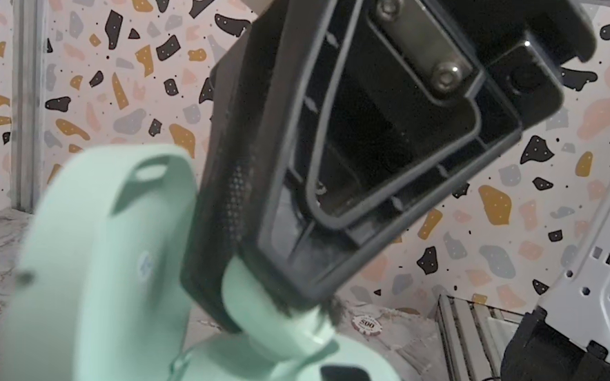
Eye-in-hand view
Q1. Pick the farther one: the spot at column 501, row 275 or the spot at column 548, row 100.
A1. the spot at column 501, row 275

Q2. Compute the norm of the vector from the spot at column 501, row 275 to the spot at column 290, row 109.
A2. 747 millimetres

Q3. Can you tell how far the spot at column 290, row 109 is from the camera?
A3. 85 millimetres

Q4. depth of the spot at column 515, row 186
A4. 714 millimetres

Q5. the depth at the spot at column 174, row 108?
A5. 752 millimetres

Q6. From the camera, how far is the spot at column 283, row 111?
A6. 86 millimetres

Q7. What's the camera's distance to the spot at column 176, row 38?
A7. 722 millimetres

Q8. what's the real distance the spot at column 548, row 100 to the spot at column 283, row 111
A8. 72 millimetres

